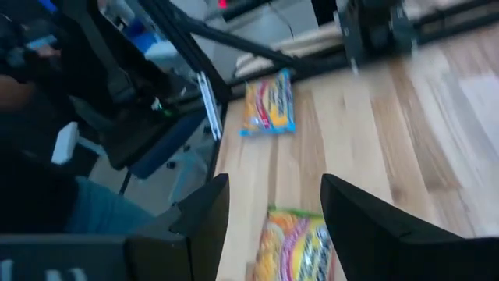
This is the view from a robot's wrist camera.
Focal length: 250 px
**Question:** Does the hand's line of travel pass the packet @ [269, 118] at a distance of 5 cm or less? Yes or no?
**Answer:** no

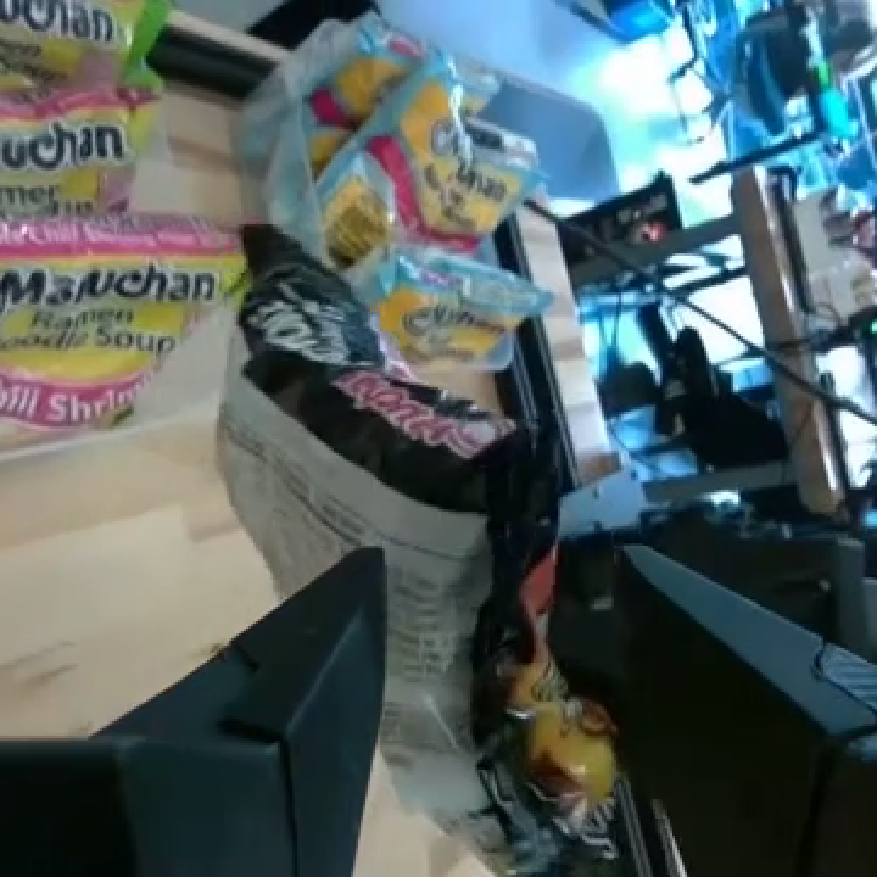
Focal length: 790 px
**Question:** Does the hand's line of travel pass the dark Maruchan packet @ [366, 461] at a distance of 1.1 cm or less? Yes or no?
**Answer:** no

